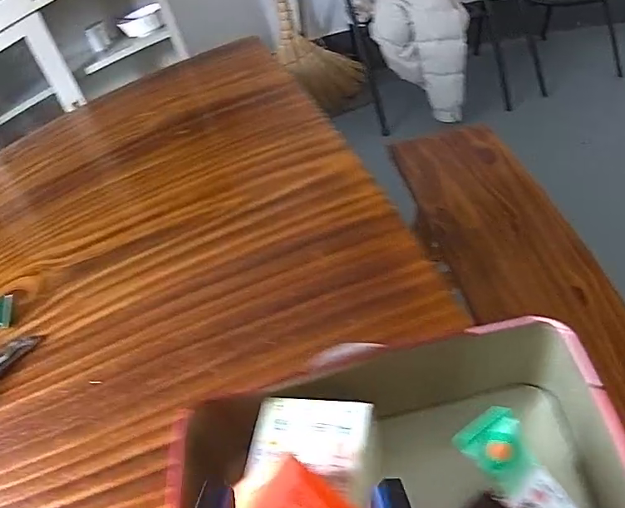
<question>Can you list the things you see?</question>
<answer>A wooden table, a wooden bench, a pink-rimmed container with a white box and a green-and-white item in it, something orange-red, a broom, a pale puffy jacket, chair legs and a white cabinet.</answer>
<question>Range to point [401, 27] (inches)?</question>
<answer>62.3 in</answer>
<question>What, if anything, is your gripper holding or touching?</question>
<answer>Something bright orange-red, apparently</answer>
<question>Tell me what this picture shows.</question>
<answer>A view over a shiny brown wooden table with an open pink-rimmed container at its near edge, and a bench, a straw broom and a puffy jacket beyond it on a grey floor.</answer>
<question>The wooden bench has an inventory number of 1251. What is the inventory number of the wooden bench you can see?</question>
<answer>1251</answer>
